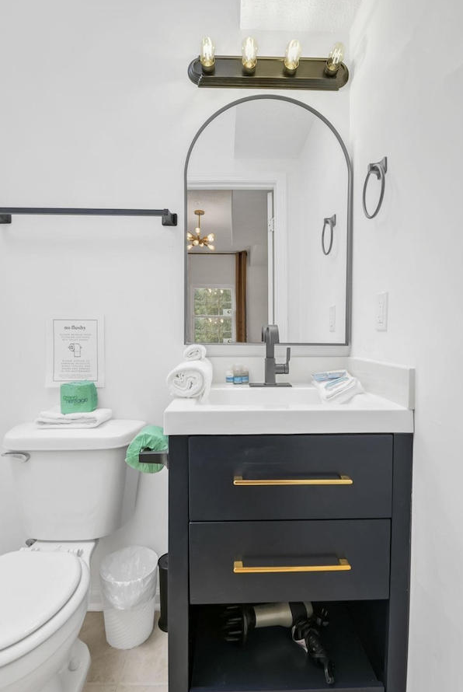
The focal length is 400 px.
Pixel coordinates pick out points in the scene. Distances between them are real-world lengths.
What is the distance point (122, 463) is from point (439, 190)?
129cm

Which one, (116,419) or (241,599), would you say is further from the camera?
(116,419)

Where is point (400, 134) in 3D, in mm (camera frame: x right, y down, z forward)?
(479, -599, 1111)

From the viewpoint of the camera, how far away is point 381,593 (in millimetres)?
1040

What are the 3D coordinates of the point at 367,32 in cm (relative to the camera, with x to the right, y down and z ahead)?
(48, -110, 137)

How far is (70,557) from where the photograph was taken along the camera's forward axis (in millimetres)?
1188

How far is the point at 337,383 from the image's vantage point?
1299 millimetres

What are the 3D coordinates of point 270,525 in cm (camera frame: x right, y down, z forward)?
(10, 46, 103)

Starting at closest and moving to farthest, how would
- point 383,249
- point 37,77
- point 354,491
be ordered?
1. point 354,491
2. point 383,249
3. point 37,77

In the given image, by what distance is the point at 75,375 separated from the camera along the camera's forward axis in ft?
5.16

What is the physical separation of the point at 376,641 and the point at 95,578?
107 cm

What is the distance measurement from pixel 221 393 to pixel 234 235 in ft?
1.99

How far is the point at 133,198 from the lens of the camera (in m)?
1.54

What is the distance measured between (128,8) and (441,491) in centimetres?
194

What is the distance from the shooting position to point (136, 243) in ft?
5.09

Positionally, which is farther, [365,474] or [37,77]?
[37,77]

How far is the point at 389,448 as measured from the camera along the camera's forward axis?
103 cm

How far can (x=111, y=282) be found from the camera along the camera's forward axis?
156 cm

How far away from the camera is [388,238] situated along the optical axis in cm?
121

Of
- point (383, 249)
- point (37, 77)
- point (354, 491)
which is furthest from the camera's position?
point (37, 77)

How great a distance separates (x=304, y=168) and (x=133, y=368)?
103cm

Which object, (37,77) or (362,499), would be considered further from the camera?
(37,77)

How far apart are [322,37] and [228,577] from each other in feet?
6.24
